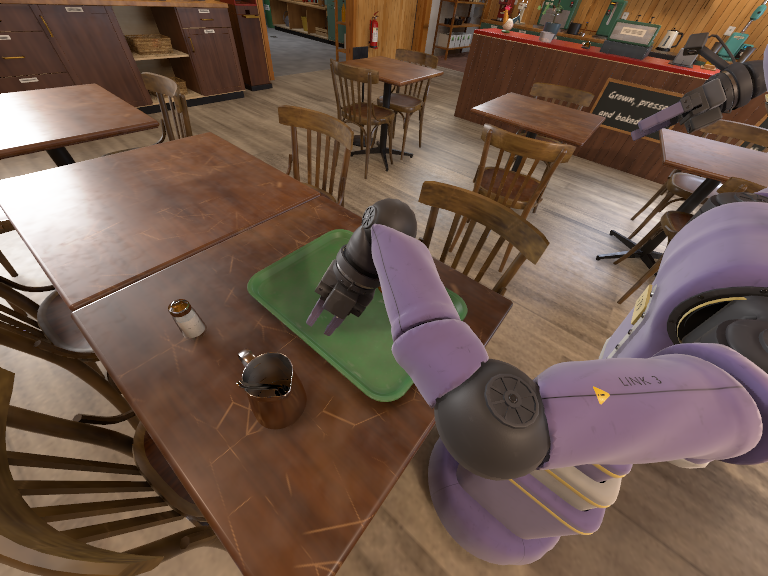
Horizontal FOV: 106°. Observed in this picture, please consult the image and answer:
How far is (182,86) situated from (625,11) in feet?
20.514

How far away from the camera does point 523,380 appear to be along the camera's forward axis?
7.75 inches

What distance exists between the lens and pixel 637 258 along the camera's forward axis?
2.143 meters

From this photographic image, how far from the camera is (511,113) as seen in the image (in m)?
1.808

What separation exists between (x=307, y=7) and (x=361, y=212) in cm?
785.5

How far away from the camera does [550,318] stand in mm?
1667

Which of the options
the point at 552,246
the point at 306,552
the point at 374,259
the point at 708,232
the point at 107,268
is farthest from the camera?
the point at 552,246

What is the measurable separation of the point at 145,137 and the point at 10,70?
89.4cm

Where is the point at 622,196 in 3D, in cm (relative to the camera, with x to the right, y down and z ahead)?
(232.7, -89.3, 282.2)

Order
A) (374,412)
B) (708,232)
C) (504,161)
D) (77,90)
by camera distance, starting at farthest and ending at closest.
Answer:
(504,161) > (77,90) > (374,412) > (708,232)

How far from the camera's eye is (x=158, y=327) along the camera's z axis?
57.4cm

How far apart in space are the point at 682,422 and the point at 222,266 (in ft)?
2.603

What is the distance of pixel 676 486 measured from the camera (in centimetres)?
113.2

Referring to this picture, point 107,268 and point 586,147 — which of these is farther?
point 586,147

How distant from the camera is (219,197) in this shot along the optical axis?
90.0cm

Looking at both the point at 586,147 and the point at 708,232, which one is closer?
the point at 708,232

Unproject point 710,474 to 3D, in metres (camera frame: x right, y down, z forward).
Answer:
(1.324, 0.756, 1.173)

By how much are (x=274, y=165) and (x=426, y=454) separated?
2.584 m

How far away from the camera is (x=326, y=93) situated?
4.275m

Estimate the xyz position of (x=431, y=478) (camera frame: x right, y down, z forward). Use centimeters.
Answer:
(16.4, 65.7, 99.8)

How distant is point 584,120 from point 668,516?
6.811 ft

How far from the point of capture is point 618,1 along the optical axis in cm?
414.6

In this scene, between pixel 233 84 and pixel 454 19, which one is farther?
pixel 454 19
